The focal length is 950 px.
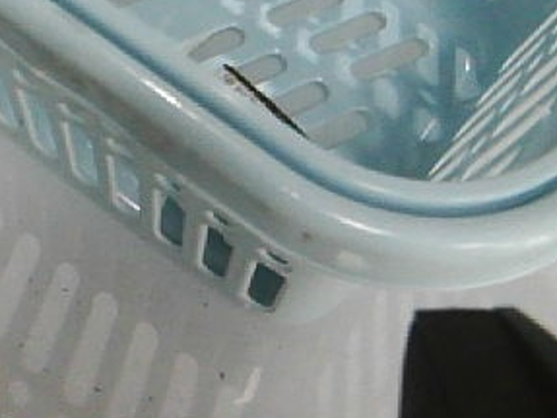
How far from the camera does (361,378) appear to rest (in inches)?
14.70

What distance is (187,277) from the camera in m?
0.374

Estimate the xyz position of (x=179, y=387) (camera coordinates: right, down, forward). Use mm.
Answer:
(-37, 66, 359)

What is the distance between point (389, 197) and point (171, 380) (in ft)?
0.632

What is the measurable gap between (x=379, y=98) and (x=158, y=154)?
224 mm

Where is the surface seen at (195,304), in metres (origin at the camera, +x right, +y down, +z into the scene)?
(-0.032, 0.037, 0.372)

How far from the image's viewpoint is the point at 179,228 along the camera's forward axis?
1.103 ft

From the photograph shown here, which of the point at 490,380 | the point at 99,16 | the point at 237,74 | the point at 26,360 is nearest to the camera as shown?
the point at 490,380

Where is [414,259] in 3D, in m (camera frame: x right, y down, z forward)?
(0.026, 0.010, 0.191)

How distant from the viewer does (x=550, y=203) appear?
19.7 centimetres

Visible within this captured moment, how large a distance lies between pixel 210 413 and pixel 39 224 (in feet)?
0.320

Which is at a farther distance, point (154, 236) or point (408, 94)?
point (408, 94)

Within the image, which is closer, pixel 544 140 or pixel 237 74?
pixel 544 140

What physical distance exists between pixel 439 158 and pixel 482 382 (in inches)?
11.92

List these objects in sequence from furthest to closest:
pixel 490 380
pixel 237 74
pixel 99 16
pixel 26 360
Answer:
pixel 237 74
pixel 26 360
pixel 99 16
pixel 490 380

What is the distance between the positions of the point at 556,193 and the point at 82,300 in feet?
0.703

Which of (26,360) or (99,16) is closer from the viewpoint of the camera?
(99,16)

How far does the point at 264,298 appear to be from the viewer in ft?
1.107

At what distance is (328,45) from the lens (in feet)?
1.363

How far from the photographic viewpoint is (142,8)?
408 mm

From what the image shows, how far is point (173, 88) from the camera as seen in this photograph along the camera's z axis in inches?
7.49

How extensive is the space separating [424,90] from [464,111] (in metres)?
0.019

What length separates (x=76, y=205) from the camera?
14.83 inches
